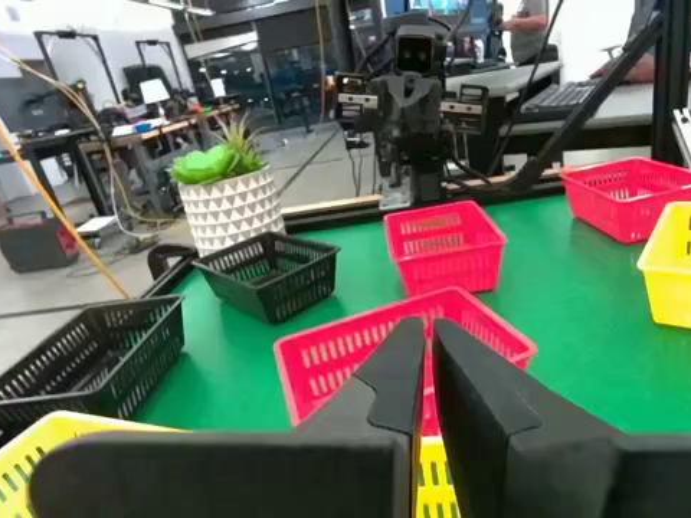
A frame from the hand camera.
Where along the depth axis is the surface at 146,170, counting from the camera in inches?
194.8 inches
Which would the camera see as farther away: the surface at 660,150 or the surface at 452,420?
the surface at 660,150
What distance is there between the surface at 157,357 and the surface at 128,134 in inches?
181.9 inches
How far does the surface at 128,134 lie from the point of view of this shot in inches?
176.4 inches
Can you measure the surface at 65,64 to the surface at 146,170 in inches?
46.7 inches
Camera distance of the surface at 157,357 in inches?
16.9 inches
